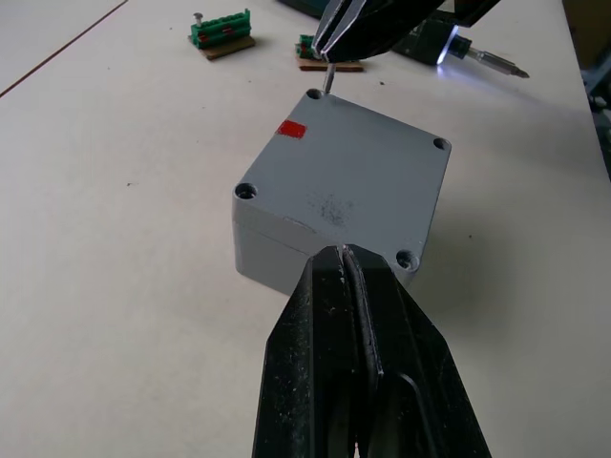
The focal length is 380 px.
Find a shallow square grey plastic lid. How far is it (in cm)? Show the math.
Position in the image: (359, 180)
Opposite edges: (261, 152), (431, 218)
Size in pixels = √((431 - 261)² + (218 - 152)²) = 182 px
Physical size ≈ 7.1 cm
Depth = focal length × physical size / size in pixels = 380 × 7.1 / 182 = 14.8 cm
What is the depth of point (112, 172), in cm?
20.4
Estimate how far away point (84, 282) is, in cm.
16.9
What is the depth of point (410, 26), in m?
0.149
